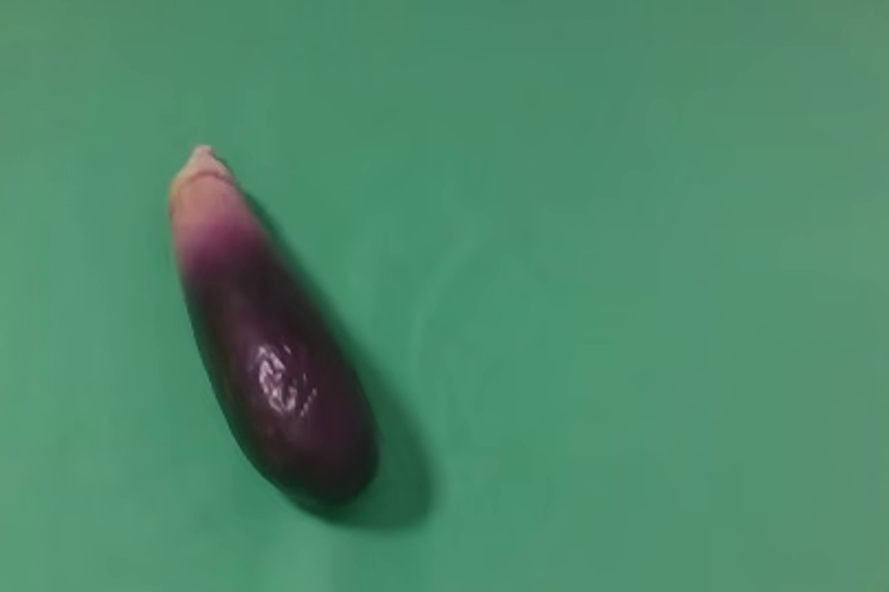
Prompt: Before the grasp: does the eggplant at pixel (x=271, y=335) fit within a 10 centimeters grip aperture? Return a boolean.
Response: True

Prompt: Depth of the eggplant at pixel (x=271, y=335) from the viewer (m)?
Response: 0.401 meters.

